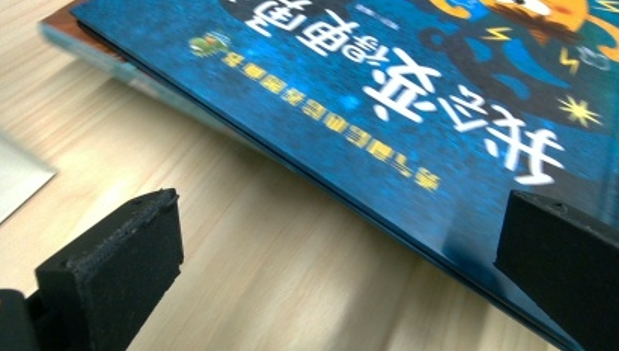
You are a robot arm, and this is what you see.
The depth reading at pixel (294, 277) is 13.4 centimetres.
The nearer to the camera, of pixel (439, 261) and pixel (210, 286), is pixel (439, 261).
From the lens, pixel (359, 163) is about 10.6 centimetres away.
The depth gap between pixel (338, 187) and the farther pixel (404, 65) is 4.6 centimetres.
